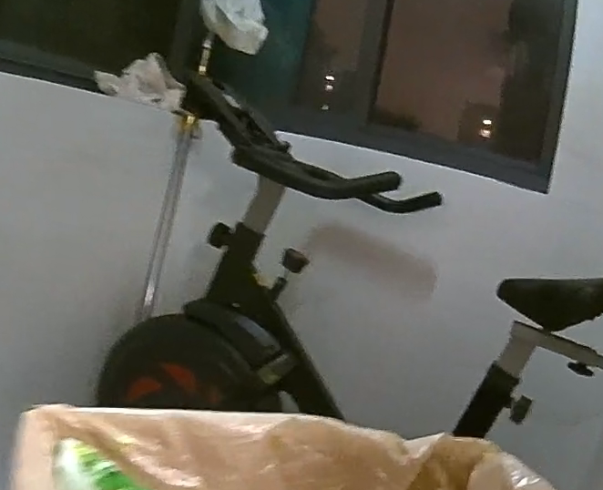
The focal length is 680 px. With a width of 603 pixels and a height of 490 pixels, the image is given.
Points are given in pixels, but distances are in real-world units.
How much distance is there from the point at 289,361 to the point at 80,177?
2.001 feet

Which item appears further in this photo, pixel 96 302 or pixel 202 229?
pixel 202 229

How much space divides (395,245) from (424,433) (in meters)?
0.43

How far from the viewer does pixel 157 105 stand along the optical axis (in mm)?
1651

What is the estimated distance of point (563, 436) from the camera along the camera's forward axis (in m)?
1.35

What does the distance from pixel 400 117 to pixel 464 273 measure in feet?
1.45

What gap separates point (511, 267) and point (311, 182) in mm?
537

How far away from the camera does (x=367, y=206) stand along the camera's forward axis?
1573 mm

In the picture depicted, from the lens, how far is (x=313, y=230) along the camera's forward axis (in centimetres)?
162.5

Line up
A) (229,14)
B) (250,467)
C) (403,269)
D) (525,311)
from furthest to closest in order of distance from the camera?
1. (229,14)
2. (403,269)
3. (525,311)
4. (250,467)

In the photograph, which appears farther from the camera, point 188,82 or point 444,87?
point 444,87

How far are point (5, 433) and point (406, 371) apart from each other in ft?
3.00

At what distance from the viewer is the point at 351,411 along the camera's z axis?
1560 mm

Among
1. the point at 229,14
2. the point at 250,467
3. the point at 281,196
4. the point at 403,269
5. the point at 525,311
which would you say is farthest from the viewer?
the point at 229,14

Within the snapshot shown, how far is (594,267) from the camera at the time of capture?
135.9 centimetres

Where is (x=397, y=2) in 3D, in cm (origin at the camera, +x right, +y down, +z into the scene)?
(26.9, -64.2, 169.5)

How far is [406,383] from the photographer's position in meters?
1.51

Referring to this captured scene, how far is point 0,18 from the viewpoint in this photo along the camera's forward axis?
1.31 m

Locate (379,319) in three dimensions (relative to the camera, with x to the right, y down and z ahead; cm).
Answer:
(18.0, 16.5, 155.4)

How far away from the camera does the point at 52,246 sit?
4.584 ft

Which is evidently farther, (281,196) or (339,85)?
(339,85)

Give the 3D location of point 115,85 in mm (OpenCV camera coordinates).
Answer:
(-428, -399, 1571)

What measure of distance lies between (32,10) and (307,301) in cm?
93.7
